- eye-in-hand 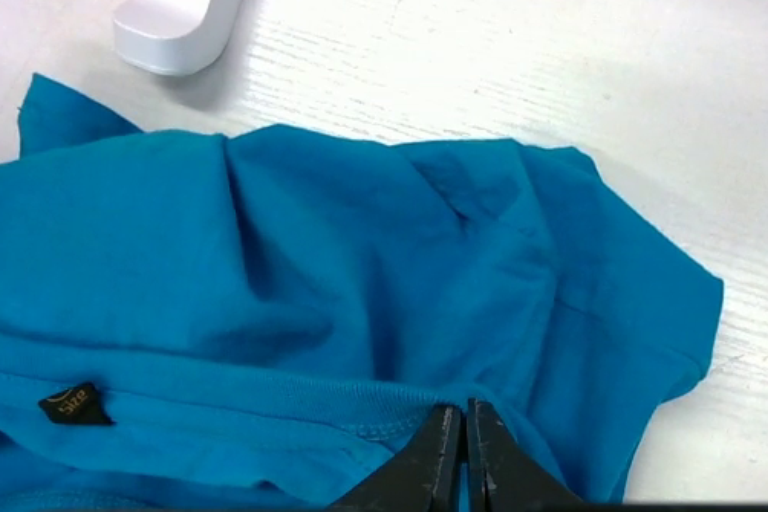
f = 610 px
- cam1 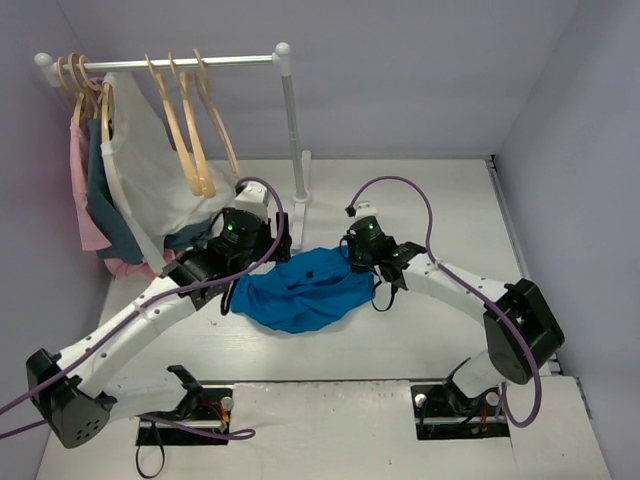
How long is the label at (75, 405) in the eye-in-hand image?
roughly 2cm
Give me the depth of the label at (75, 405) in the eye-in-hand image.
roughly 17cm
